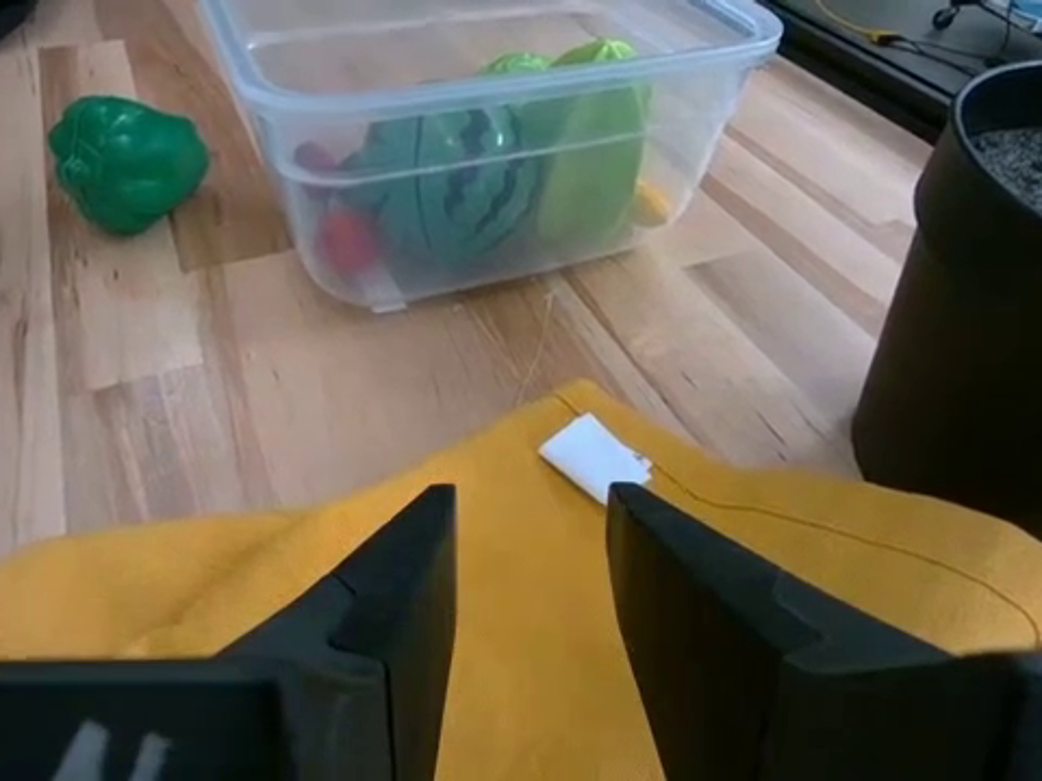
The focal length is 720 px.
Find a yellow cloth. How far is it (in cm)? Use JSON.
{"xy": [153, 589], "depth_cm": 15.0}
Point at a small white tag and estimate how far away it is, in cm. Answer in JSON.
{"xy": [582, 447], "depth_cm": 19.2}
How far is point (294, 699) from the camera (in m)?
0.038
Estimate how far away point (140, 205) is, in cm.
25.9
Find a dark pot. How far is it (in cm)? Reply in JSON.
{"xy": [1004, 426], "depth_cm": 15.7}
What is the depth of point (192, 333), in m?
0.239
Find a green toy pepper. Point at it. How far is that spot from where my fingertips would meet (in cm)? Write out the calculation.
Where the fingertips would meet: at (538, 516), depth ≈ 10.9 cm
Green toy pepper: at (129, 150), depth ≈ 25.0 cm
Ahead = object depth - fingertip depth = 25.0 - 10.9 = 14.1 cm
Right of the fingertips ≈ -13.0 cm
Down from the fingertips ≈ -10.5 cm
Total distance = √(ahead² + right² + down²) = √(14.1² + (-13.0)² + (-10.5)²) = 21.9 cm
